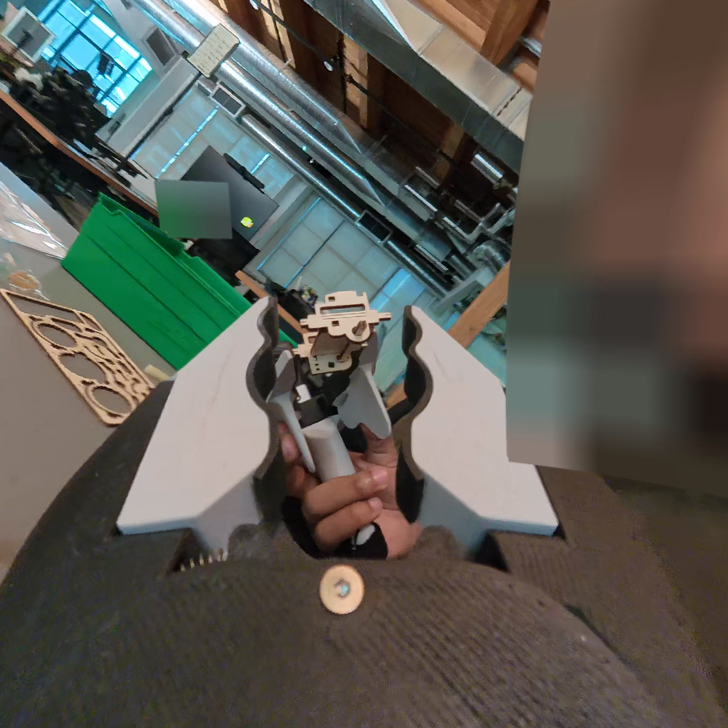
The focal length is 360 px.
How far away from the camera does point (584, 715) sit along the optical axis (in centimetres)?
4.4

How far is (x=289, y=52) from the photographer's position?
439.3cm

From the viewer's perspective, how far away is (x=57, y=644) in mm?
49

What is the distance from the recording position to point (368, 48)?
8.300ft

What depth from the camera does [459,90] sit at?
7.570 ft

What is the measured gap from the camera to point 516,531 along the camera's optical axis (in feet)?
0.213

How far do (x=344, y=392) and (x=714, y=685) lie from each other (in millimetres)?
216

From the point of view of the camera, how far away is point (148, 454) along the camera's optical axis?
73mm

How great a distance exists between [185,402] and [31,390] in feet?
0.773

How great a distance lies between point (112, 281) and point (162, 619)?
19.28 inches

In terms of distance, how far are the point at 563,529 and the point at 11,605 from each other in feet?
0.278

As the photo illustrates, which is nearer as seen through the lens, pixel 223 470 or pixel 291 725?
pixel 291 725

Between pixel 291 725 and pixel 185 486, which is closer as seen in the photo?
pixel 291 725

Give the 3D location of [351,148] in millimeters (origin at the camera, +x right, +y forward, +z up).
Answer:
(-178, 4626, 2852)

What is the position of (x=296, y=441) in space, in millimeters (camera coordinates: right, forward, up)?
(-43, 226, -47)

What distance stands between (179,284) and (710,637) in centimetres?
49.6

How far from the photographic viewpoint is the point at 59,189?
3747mm

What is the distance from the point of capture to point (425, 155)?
173.89 inches

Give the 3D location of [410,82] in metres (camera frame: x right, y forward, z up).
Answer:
(0.328, 2.550, 2.058)

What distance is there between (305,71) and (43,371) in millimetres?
6005
